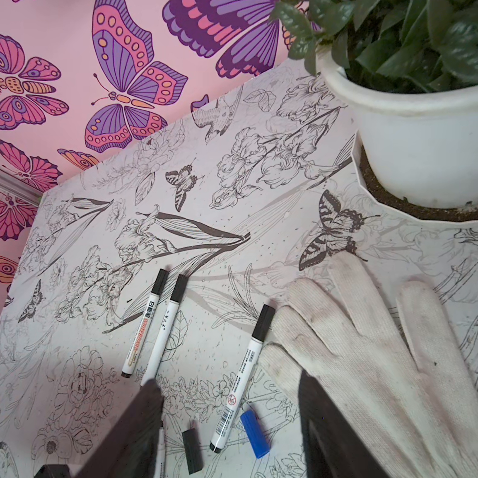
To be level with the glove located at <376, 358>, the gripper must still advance 4.0 inches.
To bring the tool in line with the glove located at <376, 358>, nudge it right.
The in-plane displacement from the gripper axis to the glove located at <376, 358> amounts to 4.7 inches to the right and 3.8 inches down.
